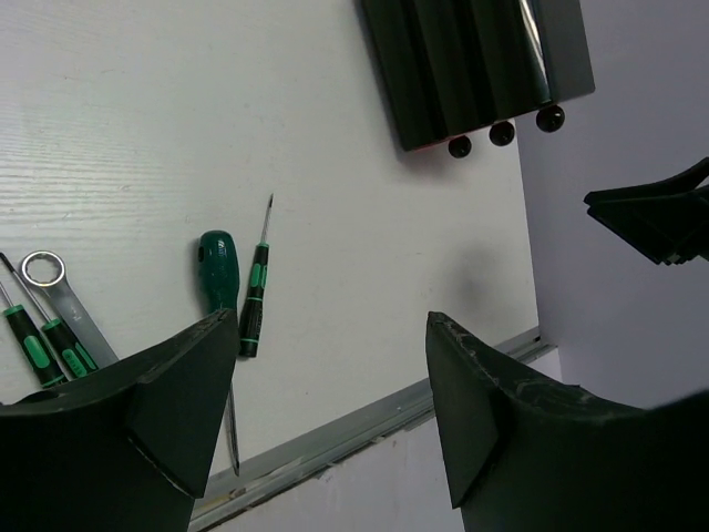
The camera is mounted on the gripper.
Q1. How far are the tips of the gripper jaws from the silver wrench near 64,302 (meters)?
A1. 0.214

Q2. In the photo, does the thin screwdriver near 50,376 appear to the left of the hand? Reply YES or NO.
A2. YES

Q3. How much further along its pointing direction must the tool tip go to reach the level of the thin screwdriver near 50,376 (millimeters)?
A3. 32

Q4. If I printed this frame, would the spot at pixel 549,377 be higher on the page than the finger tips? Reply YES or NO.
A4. NO

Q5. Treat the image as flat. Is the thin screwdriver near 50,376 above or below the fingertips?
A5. below

